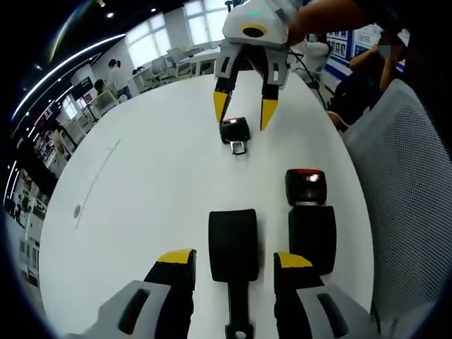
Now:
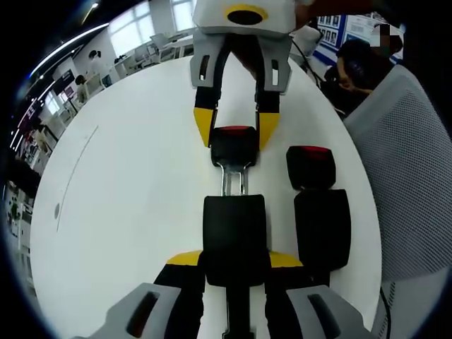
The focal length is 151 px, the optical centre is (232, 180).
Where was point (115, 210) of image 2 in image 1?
[138, 216]
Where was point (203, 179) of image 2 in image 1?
[216, 194]
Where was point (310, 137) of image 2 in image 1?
[310, 159]
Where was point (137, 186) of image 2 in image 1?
[159, 196]
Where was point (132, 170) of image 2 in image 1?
[155, 183]
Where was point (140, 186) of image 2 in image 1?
[162, 197]
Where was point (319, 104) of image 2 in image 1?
[322, 126]
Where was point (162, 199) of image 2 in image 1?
[181, 209]
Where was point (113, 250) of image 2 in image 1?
[134, 248]
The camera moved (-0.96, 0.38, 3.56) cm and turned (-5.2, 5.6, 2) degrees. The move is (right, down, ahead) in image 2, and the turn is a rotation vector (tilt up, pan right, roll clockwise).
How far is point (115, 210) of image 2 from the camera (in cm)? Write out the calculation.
In image 1: (138, 216)
Lens distortion: too large to triangulate
Depth by eye ≈ 15.1 cm
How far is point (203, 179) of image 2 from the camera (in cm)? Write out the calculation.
In image 1: (216, 194)
Lens distortion: small
Without the rotation = (216, 194) rotated by (5.2, -5.6, -2) degrees = (201, 181)
Parallax in x = 201 - 203 = -2 px, too small to triangulate
Depth by eye ≈ 16.6 cm
